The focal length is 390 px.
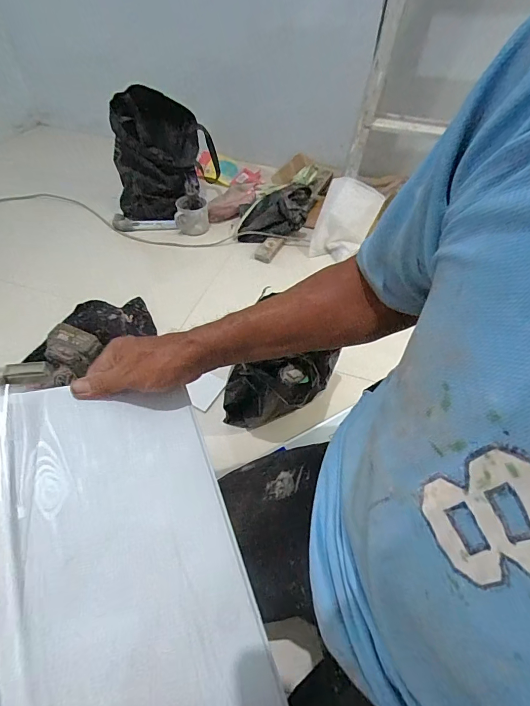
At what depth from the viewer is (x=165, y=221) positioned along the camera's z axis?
1295 millimetres

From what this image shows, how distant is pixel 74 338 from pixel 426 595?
31.79 inches

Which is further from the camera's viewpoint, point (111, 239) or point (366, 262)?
point (111, 239)

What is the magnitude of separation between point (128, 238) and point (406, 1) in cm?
95.3

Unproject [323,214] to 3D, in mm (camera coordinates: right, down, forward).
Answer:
(176, -422, 1183)

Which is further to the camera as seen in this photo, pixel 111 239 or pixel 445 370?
pixel 111 239

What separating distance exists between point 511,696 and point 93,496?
35.5 centimetres

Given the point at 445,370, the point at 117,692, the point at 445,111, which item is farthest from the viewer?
the point at 445,111

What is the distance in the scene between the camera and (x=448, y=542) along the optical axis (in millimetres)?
232

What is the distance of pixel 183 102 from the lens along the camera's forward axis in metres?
1.185

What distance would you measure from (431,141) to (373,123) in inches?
21.15

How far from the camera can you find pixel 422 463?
242 mm

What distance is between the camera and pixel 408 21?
95.8 centimetres

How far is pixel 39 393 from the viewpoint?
0.405 m

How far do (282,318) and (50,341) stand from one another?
0.638m

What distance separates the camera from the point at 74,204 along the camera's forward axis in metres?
1.336

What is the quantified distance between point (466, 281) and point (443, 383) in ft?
0.189

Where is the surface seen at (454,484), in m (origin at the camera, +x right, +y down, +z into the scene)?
(0.109, 0.075, 0.222)

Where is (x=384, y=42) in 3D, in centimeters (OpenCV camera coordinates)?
(30.1, -78.4, 98.6)

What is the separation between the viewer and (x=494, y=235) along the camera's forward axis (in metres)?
0.196

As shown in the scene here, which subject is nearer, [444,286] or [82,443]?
[444,286]

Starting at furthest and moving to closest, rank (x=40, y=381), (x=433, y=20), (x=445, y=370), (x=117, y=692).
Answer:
1. (x=433, y=20)
2. (x=40, y=381)
3. (x=117, y=692)
4. (x=445, y=370)

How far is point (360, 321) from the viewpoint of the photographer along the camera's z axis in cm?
41.6
